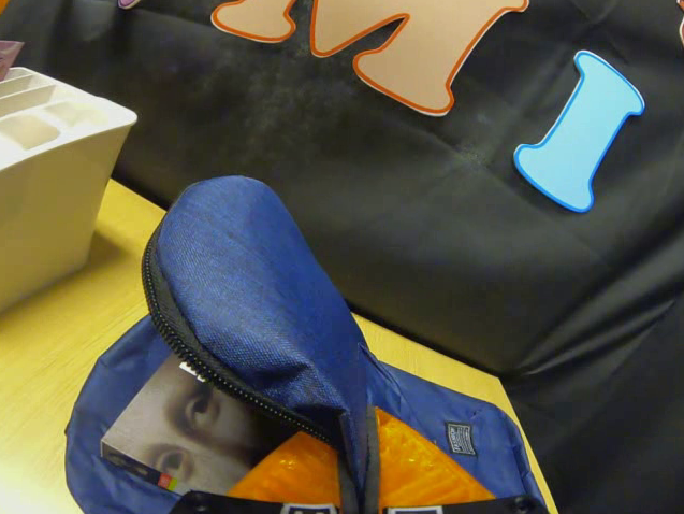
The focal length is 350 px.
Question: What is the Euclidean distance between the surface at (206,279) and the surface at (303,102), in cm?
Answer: 39.6 cm

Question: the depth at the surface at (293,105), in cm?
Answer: 42.5 cm

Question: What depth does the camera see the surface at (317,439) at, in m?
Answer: 0.103 m

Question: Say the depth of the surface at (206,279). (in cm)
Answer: 11.0 cm

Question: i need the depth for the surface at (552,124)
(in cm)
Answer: 40.4 cm

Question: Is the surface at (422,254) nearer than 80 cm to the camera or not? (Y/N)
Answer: Y

